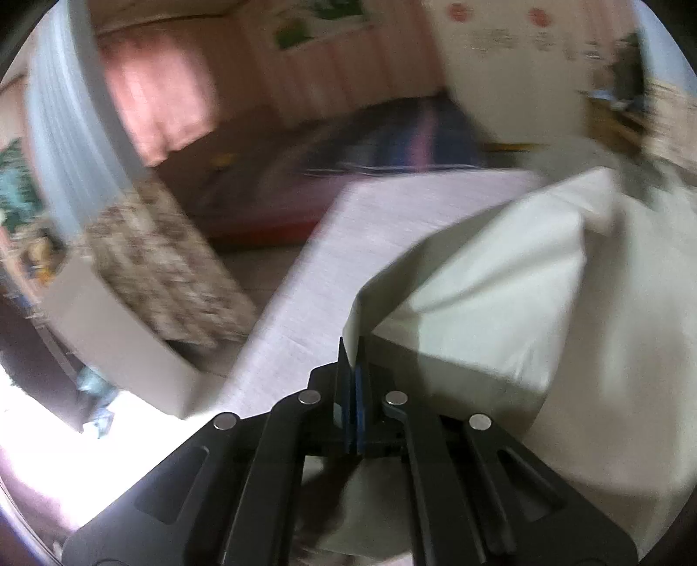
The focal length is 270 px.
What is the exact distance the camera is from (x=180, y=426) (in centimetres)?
101.1

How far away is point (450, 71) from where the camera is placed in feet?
5.52

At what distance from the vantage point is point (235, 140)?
2406 millimetres

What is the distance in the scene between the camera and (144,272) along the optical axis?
959 mm

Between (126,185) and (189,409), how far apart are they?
1055 millimetres

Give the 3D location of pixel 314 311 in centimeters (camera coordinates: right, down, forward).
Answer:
(-3.9, 3.7, 30.8)

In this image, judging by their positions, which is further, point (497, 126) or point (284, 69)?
point (284, 69)

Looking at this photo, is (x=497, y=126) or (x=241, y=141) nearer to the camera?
(x=497, y=126)

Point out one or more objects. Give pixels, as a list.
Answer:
- pale garment (501, 282)

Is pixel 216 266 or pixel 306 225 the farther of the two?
pixel 306 225

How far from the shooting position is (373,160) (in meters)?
1.18

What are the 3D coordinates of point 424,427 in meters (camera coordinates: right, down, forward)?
(0.022, 0.042, 0.066)

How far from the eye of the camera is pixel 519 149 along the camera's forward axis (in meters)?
1.91

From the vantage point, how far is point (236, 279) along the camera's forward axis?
1715mm

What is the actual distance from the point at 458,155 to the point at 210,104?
2516 millimetres

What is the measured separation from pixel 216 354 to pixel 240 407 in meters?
1.17

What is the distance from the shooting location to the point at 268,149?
2.09 metres

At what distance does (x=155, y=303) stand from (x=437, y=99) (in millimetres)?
2547
